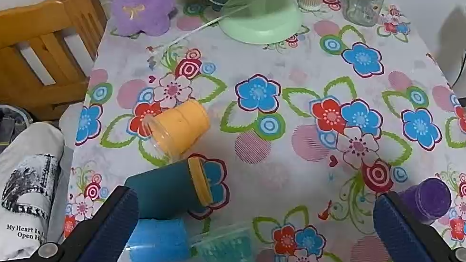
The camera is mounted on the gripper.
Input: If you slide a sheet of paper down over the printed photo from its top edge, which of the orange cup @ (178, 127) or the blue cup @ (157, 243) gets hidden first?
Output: the orange cup
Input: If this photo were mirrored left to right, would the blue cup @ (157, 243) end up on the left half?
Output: no
